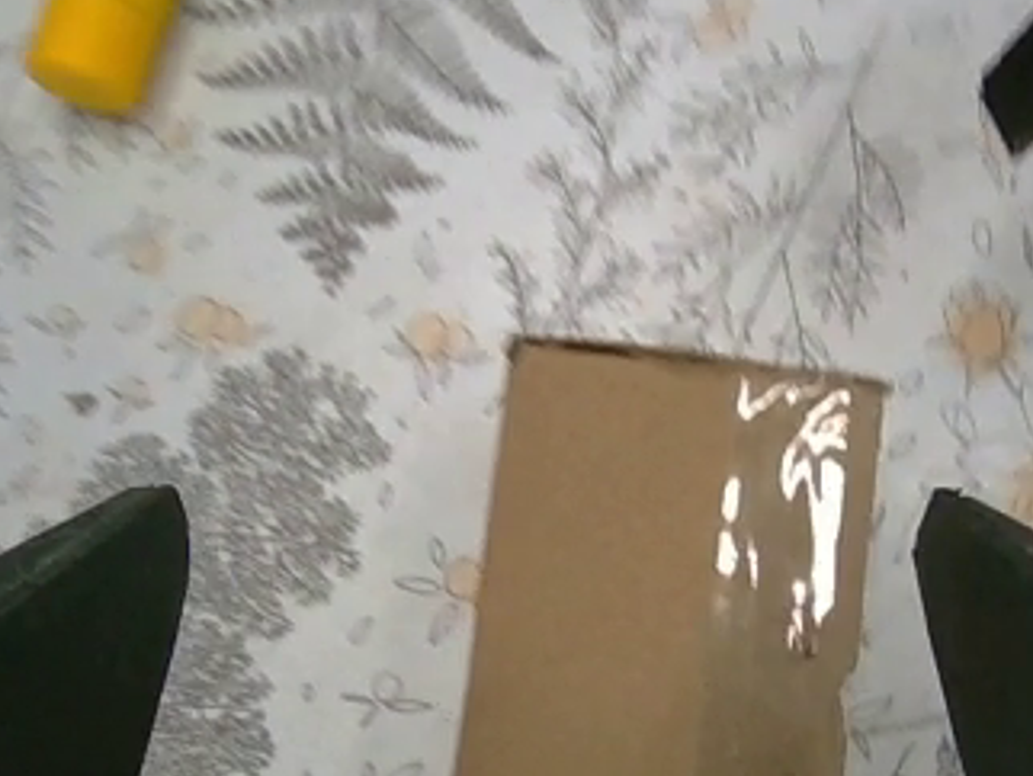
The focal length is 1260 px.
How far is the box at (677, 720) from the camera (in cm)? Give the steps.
Physical size: about 5.7 cm
Endpoints: (470, 691), (842, 743)
Size in the image = sqrt((842 - 470)^2 + (743 - 691)^2) = 376 px
Depth = focal length * physical size / size in the image = 1260 * 5.7 / 376 = 19.1 cm
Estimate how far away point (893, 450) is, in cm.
29.6
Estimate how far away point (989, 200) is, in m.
0.305
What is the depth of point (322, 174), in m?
0.324
